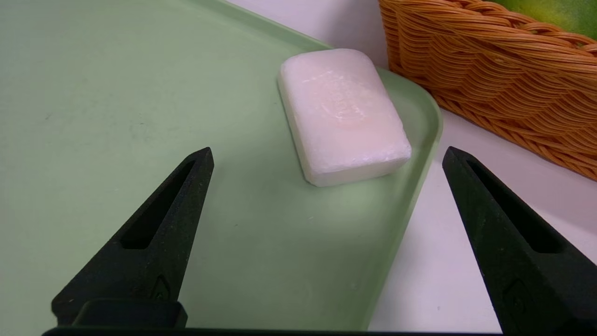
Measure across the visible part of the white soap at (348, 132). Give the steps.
True size ~ 8.4 cm
Edge pixels: (325, 50), (362, 179)
Size in pixels = sqrt((362 - 325)**2 + (179 - 50)**2) = 134 px
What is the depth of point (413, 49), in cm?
17.7
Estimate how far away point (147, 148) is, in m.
0.18
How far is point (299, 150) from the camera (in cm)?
17.6
